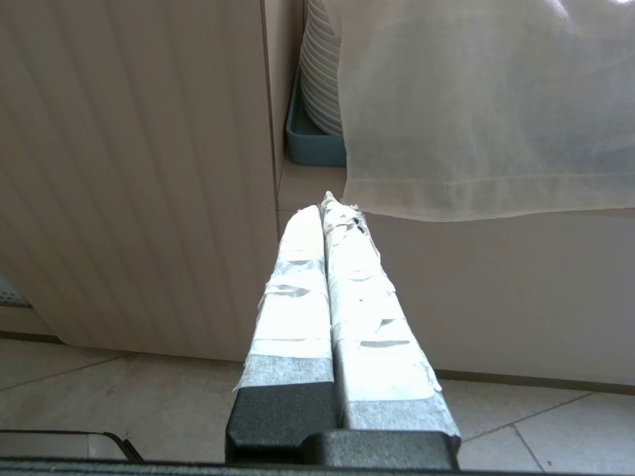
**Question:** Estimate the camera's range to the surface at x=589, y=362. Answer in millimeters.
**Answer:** 652 millimeters

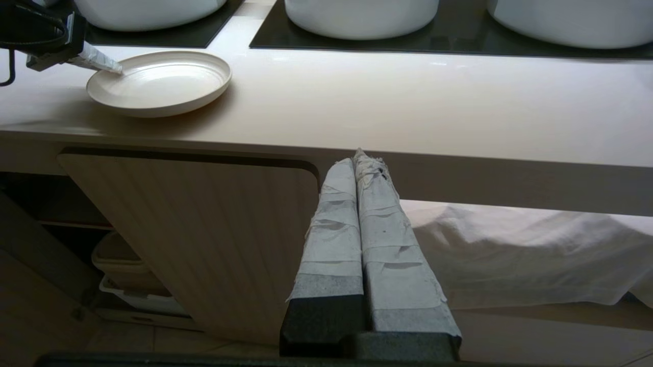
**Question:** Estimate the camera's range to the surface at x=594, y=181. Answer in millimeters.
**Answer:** 379 millimeters

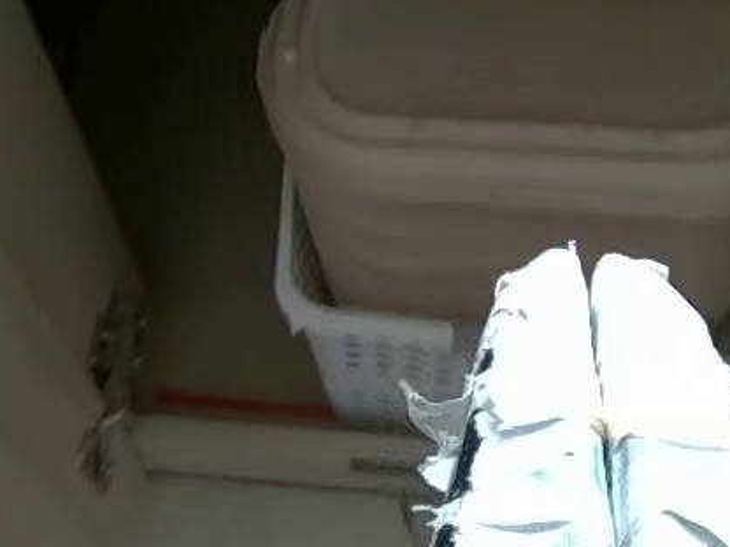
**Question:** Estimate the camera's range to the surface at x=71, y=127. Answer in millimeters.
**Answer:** 556 millimeters

